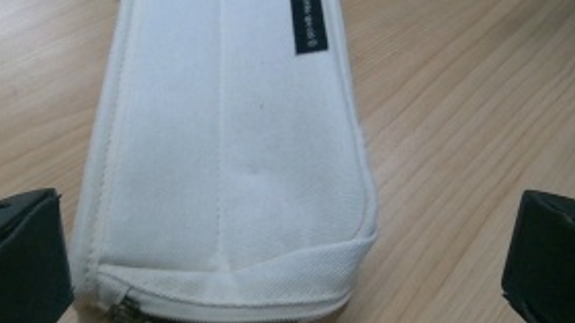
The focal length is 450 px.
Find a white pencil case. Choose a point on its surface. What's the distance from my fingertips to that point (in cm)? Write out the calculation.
Where the fingertips would meet: at (296, 240), depth ~ 11.4 cm
White pencil case: at (224, 240), depth ~ 14.4 cm
Ahead = object depth - fingertip depth = 14.4 - 11.4 = 3.0 cm
Right of the fingertips ~ -2.1 cm
Down from the fingertips ~ 0.2 cm
Distance = sqrt(ahead**2 + right**2 + down**2) = sqrt(3.0**2 + (-2.1)**2 + 0.2**2) = 3.7 cm
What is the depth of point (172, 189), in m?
0.147
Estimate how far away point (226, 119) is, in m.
0.165
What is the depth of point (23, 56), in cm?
23.2
